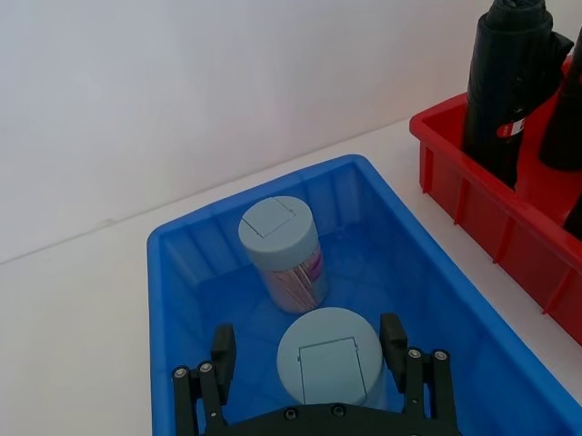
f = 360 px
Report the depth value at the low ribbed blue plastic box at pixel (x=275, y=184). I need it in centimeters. It's roughly 27.7 cm from the lens.
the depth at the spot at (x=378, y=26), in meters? It's roughly 0.337 m from the lens.
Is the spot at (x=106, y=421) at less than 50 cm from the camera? yep
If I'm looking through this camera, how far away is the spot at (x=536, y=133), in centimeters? About 33.7 cm.
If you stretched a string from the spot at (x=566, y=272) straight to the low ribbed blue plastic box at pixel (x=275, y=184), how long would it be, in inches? Roughly 7.6 in.
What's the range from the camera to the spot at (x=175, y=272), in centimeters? Approximately 26.9 cm.
